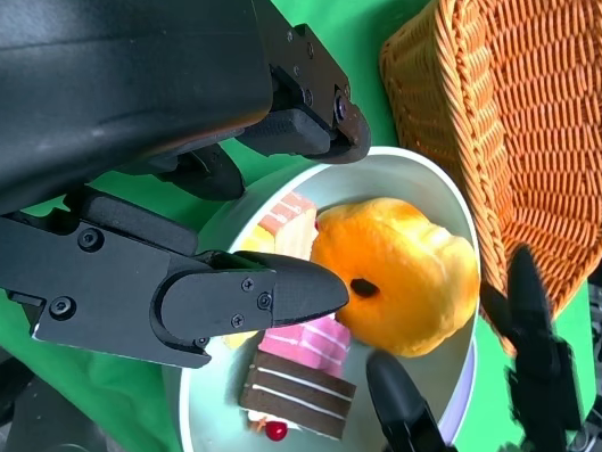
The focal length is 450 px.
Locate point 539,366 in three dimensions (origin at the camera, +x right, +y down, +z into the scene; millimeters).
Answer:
(103, 61, 194)

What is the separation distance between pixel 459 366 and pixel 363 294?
0.078 m

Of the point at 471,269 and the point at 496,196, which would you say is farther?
the point at 496,196

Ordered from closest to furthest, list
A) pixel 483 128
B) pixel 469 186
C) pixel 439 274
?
1. pixel 439 274
2. pixel 469 186
3. pixel 483 128

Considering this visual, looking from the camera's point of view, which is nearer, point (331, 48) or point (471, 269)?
point (471, 269)

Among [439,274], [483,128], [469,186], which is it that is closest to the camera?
[439,274]

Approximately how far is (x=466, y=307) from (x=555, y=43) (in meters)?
0.260

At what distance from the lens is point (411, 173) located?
243mm

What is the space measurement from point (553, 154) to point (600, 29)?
0.110 meters

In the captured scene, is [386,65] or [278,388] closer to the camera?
[278,388]

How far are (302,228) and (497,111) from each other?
0.910ft

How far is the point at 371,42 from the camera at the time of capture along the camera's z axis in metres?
0.328

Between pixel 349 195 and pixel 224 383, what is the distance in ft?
0.425

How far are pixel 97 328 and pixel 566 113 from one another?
1.419 feet

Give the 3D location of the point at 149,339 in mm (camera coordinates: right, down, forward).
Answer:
(-32, 24, 94)

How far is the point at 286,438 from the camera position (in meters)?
0.268

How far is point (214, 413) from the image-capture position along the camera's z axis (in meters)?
0.236

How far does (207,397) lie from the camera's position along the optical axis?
9.22 inches

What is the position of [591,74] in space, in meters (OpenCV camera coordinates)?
(0.237, -0.124, 0.375)

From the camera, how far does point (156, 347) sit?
9.5 centimetres

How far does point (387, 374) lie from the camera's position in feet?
0.750

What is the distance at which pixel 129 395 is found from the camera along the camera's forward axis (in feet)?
0.822

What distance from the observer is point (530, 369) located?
0.643ft
